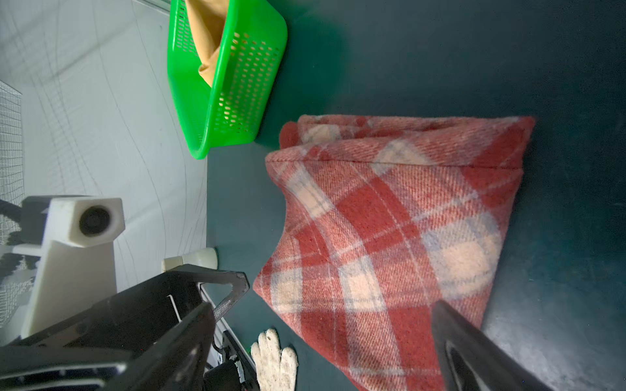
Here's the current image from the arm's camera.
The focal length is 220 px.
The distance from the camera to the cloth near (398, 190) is 15 centimetres.
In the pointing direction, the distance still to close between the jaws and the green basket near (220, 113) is 27 centimetres.
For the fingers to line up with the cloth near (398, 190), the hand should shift 6 centimetres right.
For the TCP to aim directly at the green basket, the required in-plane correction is 14 centimetres left and 4 centimetres up.
